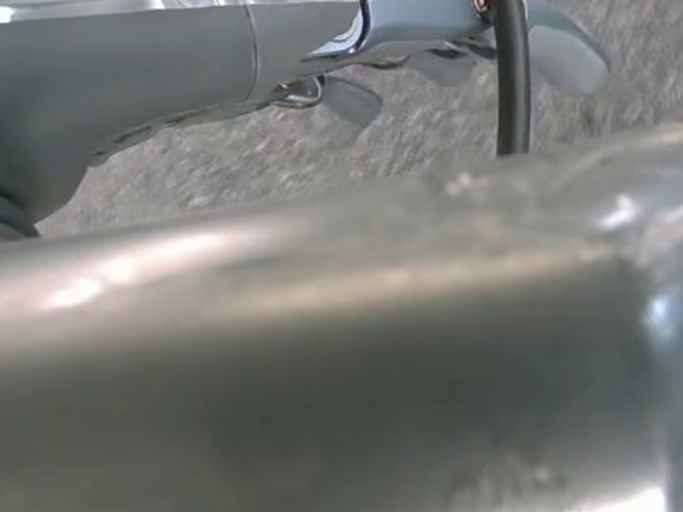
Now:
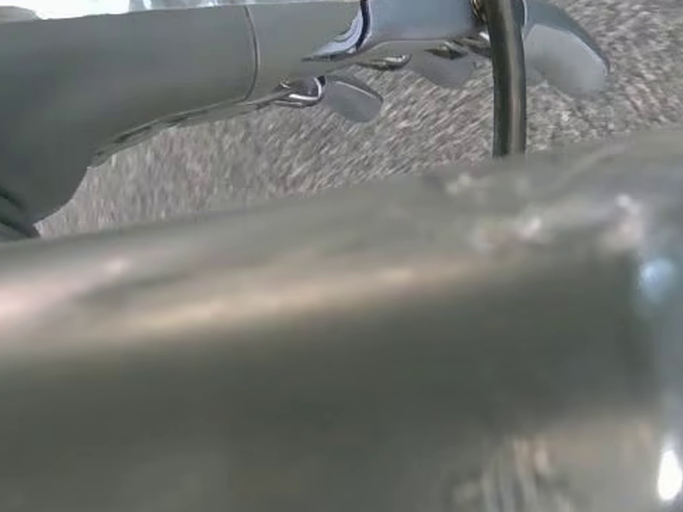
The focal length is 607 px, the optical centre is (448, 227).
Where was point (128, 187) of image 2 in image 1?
[103, 205]
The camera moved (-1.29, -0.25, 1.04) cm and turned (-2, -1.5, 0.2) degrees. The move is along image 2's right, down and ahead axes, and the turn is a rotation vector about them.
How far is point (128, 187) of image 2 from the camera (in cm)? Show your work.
In image 1: (103, 205)
Lens distortion: small
With the camera's turn undone = (103, 205) rotated by (2, 1.5, -0.2) degrees = (123, 185)
Disparity in x = 123 - 128 = -5 px, too small to triangulate
Estimated depth ≈ 96.1 cm
